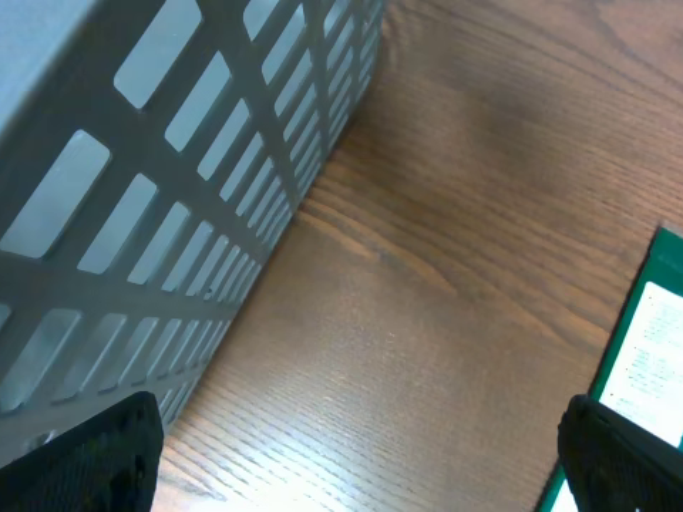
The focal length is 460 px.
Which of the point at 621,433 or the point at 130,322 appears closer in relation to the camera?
the point at 621,433

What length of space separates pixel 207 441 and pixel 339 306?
0.405 feet

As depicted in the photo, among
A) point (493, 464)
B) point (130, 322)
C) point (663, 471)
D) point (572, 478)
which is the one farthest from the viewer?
point (493, 464)

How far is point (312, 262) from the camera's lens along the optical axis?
32.4cm

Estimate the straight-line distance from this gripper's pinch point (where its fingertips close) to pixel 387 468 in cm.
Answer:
22.4

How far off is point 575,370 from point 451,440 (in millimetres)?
93

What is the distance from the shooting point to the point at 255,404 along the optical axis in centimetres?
30.8

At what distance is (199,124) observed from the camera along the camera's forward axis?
12.4 centimetres

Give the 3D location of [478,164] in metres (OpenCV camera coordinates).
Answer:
(0.099, -0.066, 0.329)

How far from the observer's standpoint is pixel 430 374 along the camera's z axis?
302 mm

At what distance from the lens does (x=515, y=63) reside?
0.344 meters

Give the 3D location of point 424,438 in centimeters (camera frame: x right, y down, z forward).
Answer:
(5.4, 11.8, 29.5)

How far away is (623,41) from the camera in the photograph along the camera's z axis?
1.116ft

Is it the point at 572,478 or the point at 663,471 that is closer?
the point at 663,471

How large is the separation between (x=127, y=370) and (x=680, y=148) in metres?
0.375

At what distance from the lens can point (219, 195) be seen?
0.530 ft

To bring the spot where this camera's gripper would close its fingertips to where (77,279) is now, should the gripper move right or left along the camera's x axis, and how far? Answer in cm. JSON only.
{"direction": "left", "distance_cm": 6.3}

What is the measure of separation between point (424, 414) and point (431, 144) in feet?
0.619

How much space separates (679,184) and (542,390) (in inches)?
6.99

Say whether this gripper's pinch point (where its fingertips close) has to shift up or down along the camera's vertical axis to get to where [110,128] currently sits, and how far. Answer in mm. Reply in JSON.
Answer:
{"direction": "up", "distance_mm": 58}

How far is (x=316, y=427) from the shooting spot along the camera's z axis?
0.302 m

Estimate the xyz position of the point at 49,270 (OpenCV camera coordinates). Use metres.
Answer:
(-0.059, 0.003, 0.096)

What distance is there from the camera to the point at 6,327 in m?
0.093

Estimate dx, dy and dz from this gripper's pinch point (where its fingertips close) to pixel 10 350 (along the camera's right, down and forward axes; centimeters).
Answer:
(-7.2, -1.4, 0.3)

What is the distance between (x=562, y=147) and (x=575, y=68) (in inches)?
2.58

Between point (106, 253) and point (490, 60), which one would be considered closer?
point (106, 253)

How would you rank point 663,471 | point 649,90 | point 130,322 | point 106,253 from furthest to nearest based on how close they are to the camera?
point 649,90 > point 130,322 > point 106,253 > point 663,471
